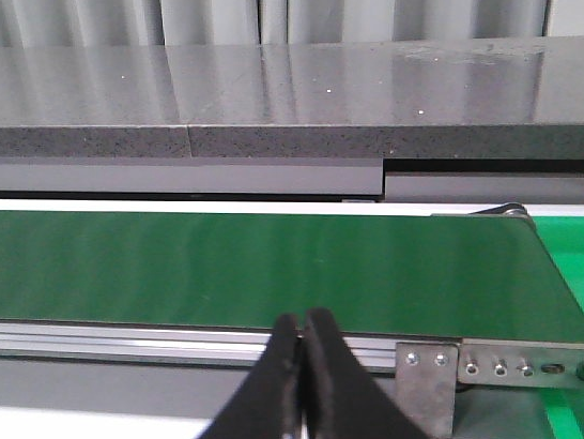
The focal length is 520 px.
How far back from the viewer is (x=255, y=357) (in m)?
0.310

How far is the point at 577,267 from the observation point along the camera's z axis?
0.461m

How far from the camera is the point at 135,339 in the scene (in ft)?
1.054

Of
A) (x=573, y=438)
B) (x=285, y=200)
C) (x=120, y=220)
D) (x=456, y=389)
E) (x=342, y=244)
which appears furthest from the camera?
(x=285, y=200)

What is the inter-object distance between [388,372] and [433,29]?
3.254 feet

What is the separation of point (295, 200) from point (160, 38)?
0.776 m

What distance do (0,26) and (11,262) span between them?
3.638 feet

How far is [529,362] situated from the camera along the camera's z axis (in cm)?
27.7

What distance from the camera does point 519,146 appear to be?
0.549 meters

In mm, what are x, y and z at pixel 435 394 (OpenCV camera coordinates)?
(81, 99, 297)

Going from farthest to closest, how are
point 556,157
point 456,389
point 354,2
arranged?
point 354,2
point 556,157
point 456,389

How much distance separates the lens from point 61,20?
1.238 metres

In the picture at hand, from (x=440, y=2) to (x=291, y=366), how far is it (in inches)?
45.72

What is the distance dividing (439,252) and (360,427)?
31.2 cm

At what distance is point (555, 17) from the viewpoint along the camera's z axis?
3.409ft

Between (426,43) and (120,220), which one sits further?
(426,43)

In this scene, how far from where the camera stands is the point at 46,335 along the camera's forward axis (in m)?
0.327

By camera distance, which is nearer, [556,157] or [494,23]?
[556,157]

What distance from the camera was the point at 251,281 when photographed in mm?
351

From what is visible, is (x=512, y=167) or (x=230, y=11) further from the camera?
(x=230, y=11)

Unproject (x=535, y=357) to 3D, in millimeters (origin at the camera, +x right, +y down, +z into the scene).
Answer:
(128, 72, 276)

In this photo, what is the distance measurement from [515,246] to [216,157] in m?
0.355

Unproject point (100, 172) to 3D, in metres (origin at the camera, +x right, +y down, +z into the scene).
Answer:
(-0.238, -0.058, 0.659)
